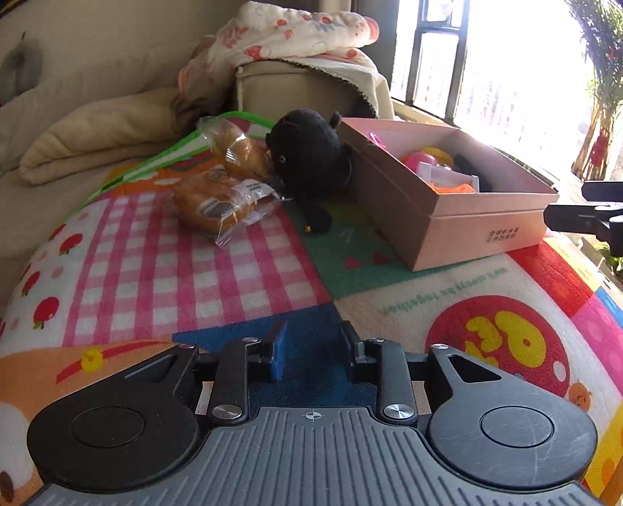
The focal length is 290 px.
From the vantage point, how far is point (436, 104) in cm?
252.5

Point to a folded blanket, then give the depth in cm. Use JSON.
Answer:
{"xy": [94, 135], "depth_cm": 45.5}

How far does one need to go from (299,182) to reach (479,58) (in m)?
2.730

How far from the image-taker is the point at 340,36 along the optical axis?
42.0 centimetres

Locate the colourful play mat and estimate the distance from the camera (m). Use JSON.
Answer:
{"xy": [218, 280], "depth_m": 0.201}

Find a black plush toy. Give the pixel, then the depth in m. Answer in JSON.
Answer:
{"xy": [307, 163], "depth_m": 0.254}

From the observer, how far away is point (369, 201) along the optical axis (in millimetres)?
271

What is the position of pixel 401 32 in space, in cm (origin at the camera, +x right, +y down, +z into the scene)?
(104.4, -262.7, 254.5)

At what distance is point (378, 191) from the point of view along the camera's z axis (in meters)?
0.249

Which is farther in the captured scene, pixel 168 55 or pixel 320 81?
pixel 168 55

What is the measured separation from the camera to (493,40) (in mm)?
1583

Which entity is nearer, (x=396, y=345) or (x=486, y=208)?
(x=396, y=345)

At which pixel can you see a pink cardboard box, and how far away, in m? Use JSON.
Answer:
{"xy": [486, 229], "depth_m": 0.211}

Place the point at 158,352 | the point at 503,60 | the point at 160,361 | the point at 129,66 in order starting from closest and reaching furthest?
1. the point at 160,361
2. the point at 158,352
3. the point at 129,66
4. the point at 503,60

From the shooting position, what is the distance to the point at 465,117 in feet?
7.344

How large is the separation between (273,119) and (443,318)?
1.231 ft

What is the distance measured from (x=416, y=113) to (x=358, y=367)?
315.5 cm

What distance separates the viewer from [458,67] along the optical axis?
202.7 centimetres

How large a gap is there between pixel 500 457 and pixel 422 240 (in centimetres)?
17.4

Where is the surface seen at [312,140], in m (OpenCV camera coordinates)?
(0.000, -0.106, 0.251)

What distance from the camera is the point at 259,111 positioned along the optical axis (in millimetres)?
401
